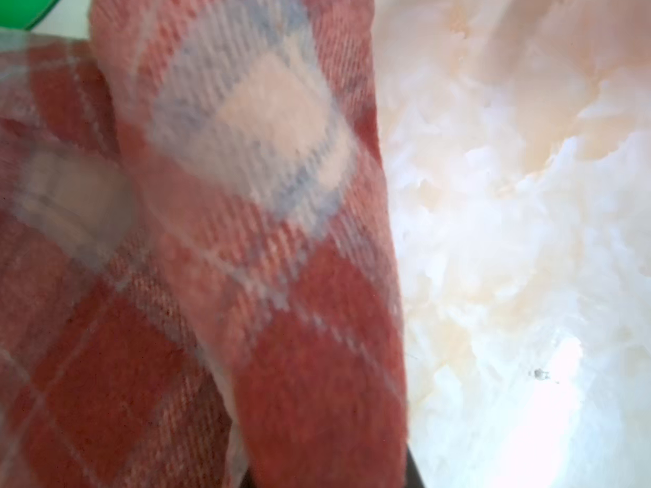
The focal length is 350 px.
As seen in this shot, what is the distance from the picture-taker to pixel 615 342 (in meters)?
0.124

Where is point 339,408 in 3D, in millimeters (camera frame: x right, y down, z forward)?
(3, 28, 68)

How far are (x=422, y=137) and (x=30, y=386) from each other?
162mm

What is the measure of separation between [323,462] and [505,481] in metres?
0.088

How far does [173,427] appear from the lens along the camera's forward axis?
0.117 meters

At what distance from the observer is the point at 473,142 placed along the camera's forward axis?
136 millimetres

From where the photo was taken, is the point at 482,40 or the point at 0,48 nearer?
the point at 0,48

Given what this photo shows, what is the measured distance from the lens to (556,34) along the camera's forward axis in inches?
5.55

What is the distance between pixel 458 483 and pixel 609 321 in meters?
0.073

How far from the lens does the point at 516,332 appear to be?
125mm

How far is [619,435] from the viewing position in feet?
0.393

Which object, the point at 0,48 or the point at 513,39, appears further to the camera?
the point at 513,39

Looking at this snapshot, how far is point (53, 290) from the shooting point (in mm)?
127

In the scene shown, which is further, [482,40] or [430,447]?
[482,40]

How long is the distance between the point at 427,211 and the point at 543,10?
0.323 feet

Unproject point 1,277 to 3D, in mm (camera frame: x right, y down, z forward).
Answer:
(-116, 11, 128)

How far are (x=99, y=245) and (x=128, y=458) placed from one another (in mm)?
66

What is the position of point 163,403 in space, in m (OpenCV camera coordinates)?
(-0.052, 0.047, 0.118)

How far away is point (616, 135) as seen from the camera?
0.134 m

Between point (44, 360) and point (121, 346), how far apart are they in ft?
0.091

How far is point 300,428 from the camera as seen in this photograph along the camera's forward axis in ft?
0.219
